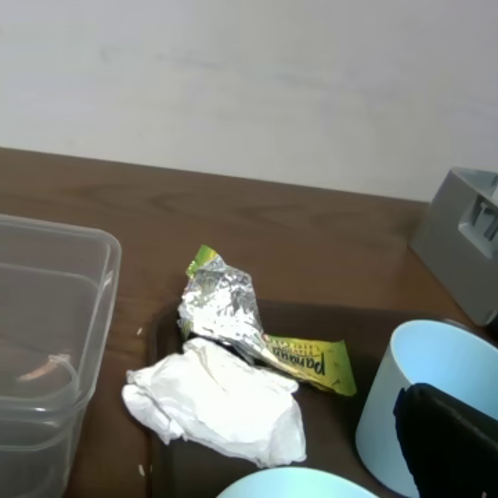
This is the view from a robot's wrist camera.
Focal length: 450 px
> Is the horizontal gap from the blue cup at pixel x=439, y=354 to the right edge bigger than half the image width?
no
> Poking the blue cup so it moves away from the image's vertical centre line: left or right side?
left
